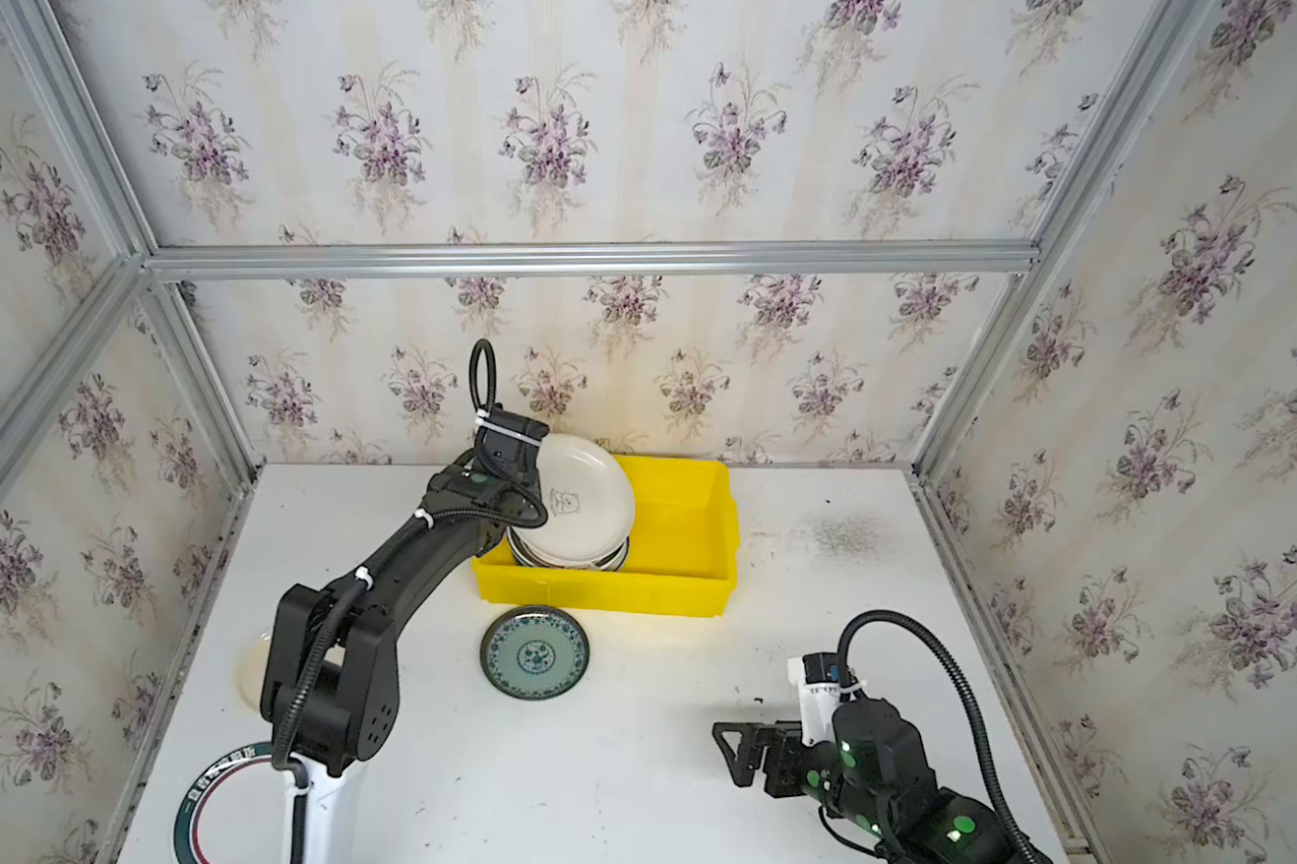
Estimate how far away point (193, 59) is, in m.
0.851
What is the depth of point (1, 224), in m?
0.746
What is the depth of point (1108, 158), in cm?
87.2
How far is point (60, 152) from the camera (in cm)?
82.4
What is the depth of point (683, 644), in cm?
101.5
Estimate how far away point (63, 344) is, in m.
0.809
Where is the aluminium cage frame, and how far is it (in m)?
(148, 268), 0.943 m
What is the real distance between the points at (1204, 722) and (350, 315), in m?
1.193
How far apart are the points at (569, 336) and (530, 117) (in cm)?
30.9
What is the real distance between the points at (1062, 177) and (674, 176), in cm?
49.4
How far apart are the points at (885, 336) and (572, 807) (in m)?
0.841
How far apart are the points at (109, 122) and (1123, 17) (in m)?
1.193
